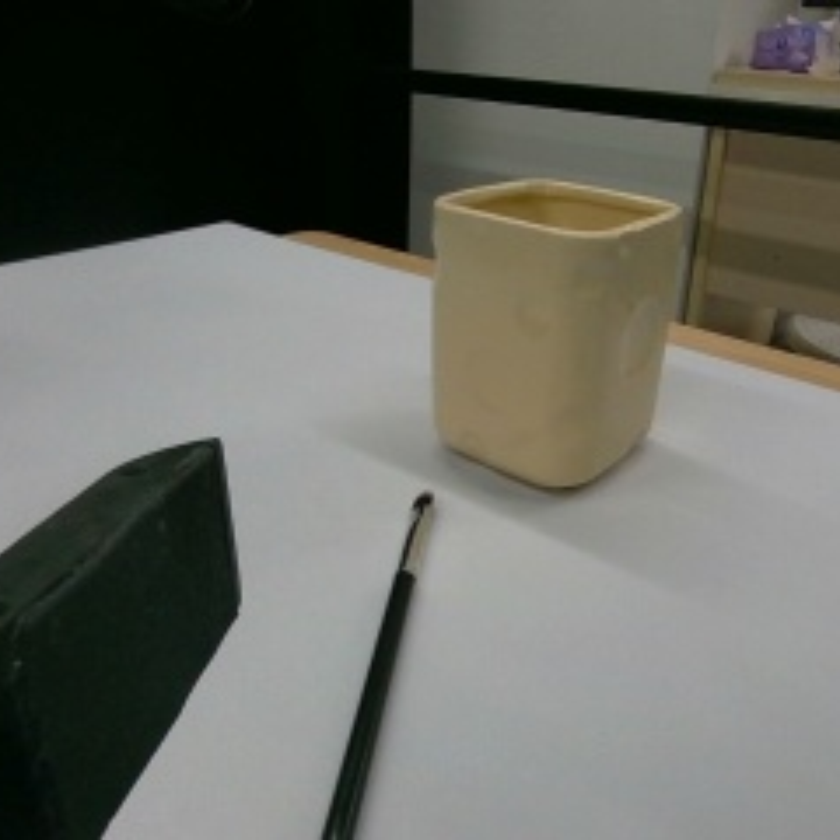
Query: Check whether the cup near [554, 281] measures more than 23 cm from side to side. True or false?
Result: false
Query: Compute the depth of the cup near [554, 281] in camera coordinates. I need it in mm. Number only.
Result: 269
